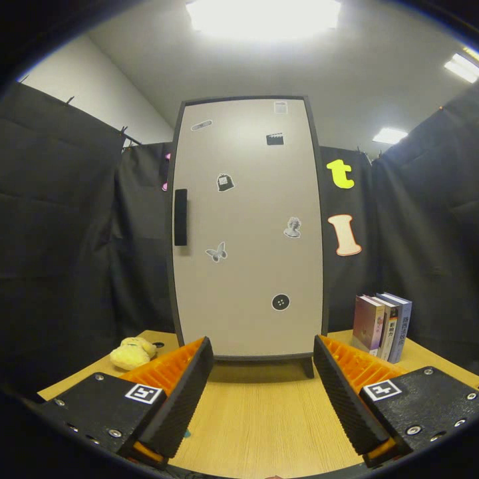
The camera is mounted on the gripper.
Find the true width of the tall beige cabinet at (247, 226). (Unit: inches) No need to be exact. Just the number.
13
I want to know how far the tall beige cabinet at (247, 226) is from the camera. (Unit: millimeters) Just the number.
471
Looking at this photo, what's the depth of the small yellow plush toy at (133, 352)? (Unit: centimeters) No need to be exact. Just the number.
46
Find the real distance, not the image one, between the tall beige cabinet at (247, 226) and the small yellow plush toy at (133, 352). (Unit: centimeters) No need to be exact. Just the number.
51
